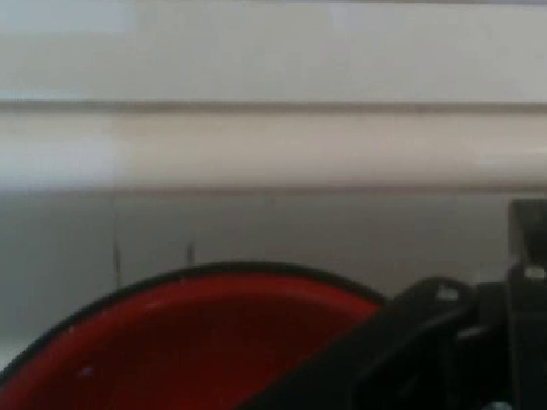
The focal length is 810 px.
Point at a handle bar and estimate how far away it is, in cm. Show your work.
Position in the image: (394, 148)
Edge pixels: (393, 113), (393, 187)
Size in pixels = 187 - 113 = 74 px
Real size ~ 1.5 cm
Distance from the camera = focal length * real size / size in pixels = 810 * 1.5 / 74 = 16.4 cm
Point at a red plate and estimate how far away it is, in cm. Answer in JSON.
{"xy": [167, 354], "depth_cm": 23.8}
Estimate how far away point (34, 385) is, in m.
0.210
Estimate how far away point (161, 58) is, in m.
0.299
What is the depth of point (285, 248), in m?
0.280
